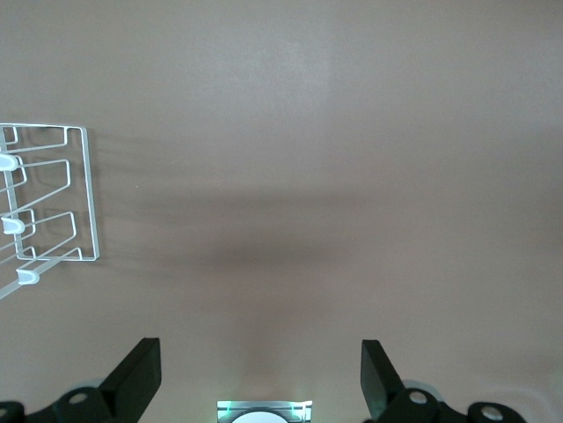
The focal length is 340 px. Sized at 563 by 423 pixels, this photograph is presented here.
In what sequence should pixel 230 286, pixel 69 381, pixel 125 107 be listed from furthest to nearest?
1. pixel 69 381
2. pixel 230 286
3. pixel 125 107

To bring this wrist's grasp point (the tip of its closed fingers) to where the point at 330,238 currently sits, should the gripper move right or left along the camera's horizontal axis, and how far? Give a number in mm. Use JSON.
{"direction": "right", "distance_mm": 92}

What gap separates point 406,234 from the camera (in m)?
0.61

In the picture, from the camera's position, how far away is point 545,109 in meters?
0.56

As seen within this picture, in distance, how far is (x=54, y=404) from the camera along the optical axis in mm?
100

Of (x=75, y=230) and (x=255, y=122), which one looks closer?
(x=255, y=122)

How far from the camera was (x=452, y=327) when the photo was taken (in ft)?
2.18

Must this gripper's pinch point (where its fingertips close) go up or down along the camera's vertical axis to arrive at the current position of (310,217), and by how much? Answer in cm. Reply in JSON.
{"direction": "up", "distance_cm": 5.9}

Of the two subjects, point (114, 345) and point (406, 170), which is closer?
point (406, 170)

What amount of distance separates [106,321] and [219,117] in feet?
1.42

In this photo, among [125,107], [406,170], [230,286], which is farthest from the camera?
[230,286]

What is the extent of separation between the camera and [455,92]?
0.55 meters

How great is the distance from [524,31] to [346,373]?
67.2 cm

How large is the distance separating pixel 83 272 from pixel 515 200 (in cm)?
78.4

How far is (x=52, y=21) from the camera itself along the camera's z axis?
50.1cm

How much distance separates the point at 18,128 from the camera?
1.769 feet

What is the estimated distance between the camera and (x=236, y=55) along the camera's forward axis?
52.2 centimetres

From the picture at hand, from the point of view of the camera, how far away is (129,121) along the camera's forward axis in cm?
54.2

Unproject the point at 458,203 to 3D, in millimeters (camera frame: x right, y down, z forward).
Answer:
(307, -21, 598)

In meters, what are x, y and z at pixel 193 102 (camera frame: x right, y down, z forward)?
(-0.144, -0.178, 0.538)

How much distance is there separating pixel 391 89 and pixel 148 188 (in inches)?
16.91

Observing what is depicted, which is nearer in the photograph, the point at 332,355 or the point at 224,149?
the point at 224,149

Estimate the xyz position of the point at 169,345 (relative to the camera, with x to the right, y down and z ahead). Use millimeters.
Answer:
(-222, 250, 654)

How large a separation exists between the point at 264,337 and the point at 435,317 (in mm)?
335

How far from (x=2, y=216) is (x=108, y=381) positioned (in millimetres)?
610

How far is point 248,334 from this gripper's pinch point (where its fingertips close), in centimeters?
52.0

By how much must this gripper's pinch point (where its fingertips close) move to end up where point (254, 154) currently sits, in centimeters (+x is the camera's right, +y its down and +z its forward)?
(-3.8, -16.2, 39.9)
